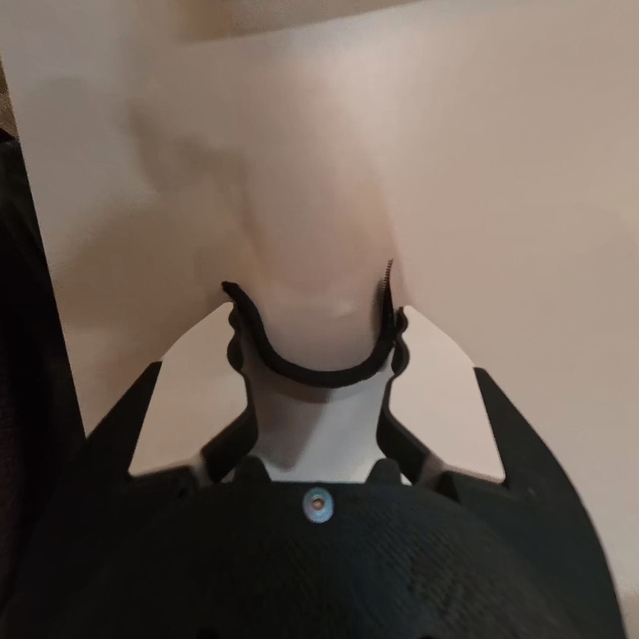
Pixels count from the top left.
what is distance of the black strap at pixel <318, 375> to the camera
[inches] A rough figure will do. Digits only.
6
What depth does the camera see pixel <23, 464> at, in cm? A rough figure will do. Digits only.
18
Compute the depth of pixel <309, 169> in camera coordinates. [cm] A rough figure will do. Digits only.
14
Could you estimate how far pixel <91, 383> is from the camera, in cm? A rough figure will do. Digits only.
15
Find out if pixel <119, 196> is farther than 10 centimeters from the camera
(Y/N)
Y
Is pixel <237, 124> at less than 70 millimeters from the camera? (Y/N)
N
